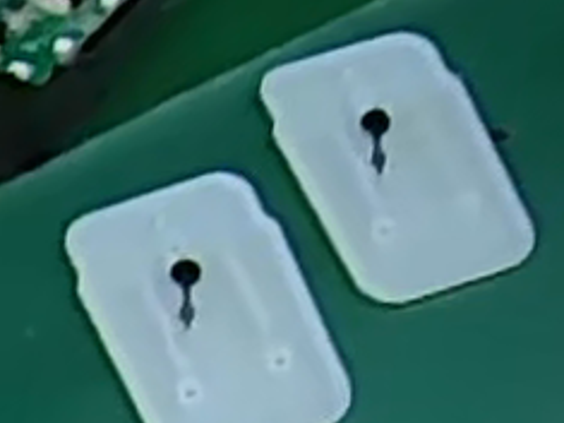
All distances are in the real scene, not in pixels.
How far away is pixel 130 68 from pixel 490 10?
3.53 inches

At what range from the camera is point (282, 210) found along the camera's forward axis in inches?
16.16

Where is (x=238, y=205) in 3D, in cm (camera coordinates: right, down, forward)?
(-1.0, -0.1, 41.0)

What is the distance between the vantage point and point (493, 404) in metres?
0.387

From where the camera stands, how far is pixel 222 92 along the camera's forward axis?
430 mm

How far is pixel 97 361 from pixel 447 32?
124 millimetres

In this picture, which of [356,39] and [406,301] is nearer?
[406,301]

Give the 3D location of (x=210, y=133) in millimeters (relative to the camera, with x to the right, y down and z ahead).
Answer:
(-17, -18, 423)

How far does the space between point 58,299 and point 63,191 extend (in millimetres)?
29

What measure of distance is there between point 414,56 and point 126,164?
2.95 inches

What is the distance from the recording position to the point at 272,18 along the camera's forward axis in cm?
44.4

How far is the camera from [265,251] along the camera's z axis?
0.404m

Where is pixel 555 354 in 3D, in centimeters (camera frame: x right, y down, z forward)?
(5.9, 3.1, 39.5)

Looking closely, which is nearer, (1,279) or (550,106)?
(1,279)

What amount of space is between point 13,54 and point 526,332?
0.423ft

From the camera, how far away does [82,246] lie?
40.3 centimetres

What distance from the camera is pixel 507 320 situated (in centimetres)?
39.8

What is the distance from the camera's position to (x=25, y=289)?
15.63 inches

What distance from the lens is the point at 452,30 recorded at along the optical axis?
444 millimetres
